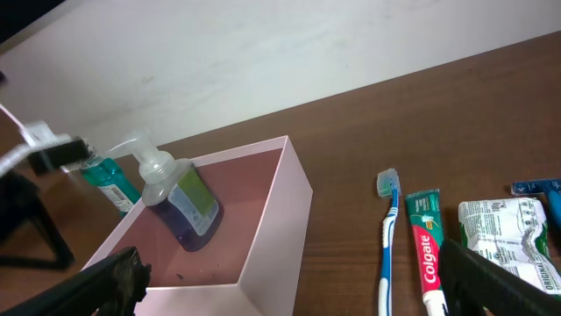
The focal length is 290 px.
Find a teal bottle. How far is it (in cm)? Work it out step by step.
Location: (100, 170)
Endpoints: (101, 191), (122, 171)
Size in the image = √((122 - 101)² + (191 - 171)²) = 29 px
True size ≈ 4.5 cm
Depth = focal length × true size / size in the image = 290 × 4.5 / 29 = 45.0 cm
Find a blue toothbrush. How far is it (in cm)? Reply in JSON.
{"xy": [388, 188], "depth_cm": 31.9}
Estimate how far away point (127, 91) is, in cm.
71.9
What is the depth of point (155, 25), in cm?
60.2
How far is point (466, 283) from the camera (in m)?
0.073
